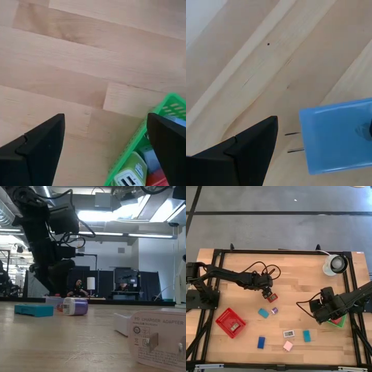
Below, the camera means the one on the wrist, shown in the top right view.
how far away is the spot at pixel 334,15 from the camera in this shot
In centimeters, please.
14.4 centimeters.
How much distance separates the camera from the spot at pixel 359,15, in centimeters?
13.7 centimeters.
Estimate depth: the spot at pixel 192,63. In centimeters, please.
18.2 centimeters.
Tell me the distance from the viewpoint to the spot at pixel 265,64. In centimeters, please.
15.8 centimeters.
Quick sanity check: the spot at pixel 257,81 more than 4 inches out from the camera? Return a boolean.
True
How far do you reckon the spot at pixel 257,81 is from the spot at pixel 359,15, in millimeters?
108 millimeters.
